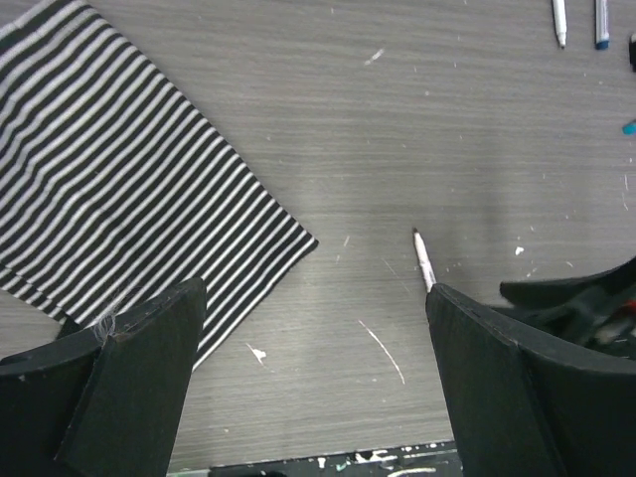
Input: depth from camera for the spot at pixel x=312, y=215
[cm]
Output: 35.3 centimeters.
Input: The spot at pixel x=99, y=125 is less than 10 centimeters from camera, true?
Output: No.
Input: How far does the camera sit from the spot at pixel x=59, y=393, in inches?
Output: Depth: 2.7 inches.
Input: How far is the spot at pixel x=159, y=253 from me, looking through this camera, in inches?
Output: The depth is 12.5 inches.
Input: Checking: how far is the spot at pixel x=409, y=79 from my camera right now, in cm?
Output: Roughly 36.8 centimeters.
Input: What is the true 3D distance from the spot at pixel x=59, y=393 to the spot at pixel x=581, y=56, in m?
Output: Best guess: 0.518 meters.
